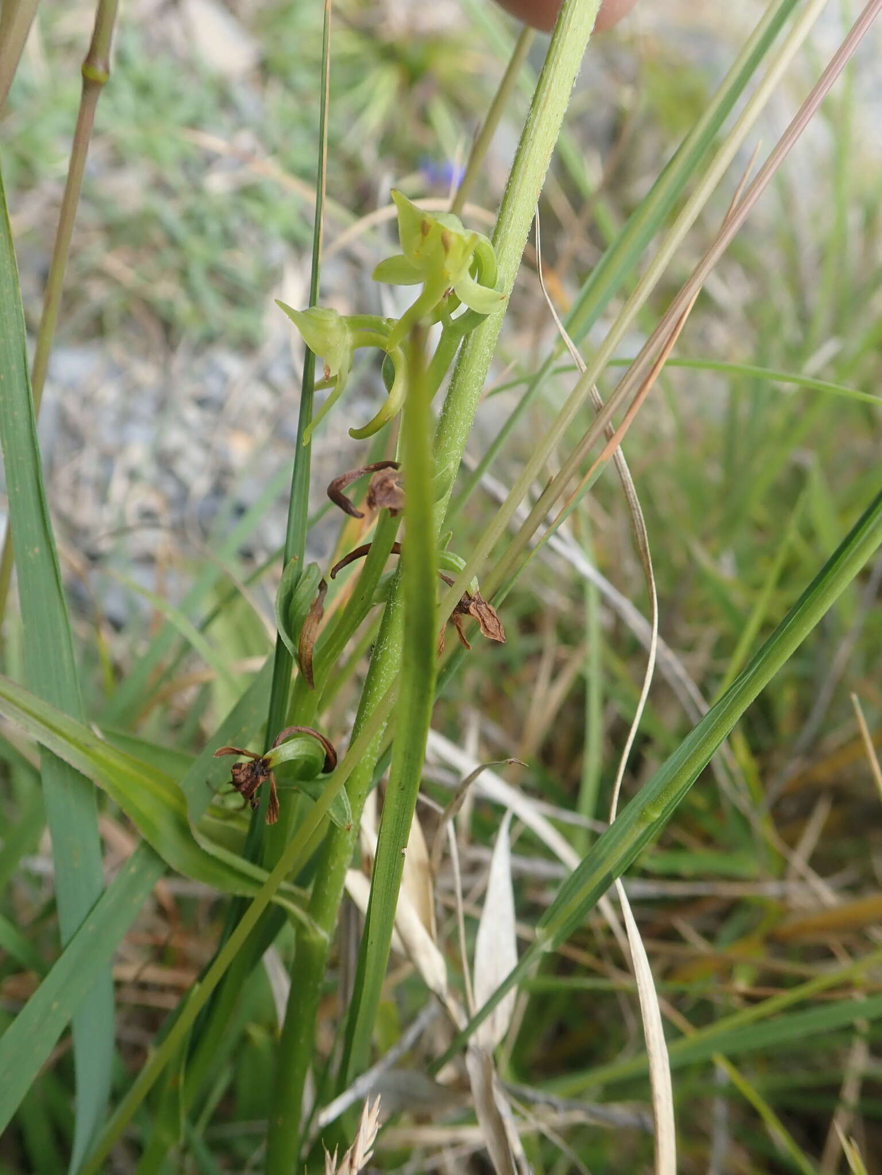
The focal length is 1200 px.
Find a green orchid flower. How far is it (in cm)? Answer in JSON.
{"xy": [438, 264], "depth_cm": 13.1}
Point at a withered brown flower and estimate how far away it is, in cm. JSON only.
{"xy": [265, 769], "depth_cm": 14.5}
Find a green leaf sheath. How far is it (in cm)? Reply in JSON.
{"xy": [406, 716], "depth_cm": 12.4}
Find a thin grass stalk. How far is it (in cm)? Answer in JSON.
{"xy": [285, 658], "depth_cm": 15.7}
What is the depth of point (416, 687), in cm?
12.0
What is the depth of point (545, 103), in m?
0.137
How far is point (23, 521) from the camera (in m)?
0.160
